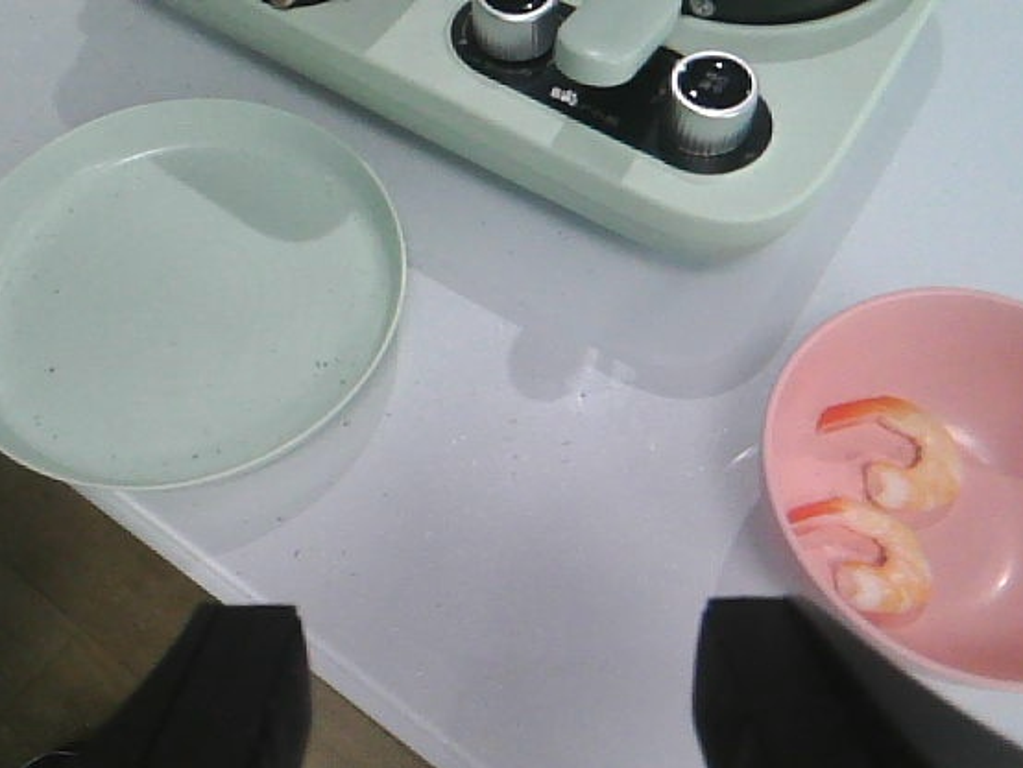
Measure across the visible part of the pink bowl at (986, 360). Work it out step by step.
Physical size ≈ 12.8 cm
Opposite edges: (920, 290), (920, 669)
Apparent size = 669 - 290 = 379 px
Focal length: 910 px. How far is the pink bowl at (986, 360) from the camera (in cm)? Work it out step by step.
Depth = focal length × physical size / apparent size = 910 × 12.8 / 379 = 30.7 cm
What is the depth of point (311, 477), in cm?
35.5
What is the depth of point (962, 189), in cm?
41.0
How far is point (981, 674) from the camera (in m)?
0.276
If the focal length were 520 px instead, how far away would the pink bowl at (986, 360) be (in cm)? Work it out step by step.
Depth = focal length × physical size / apparent size = 520 × 12.8 / 379 = 17.6 cm
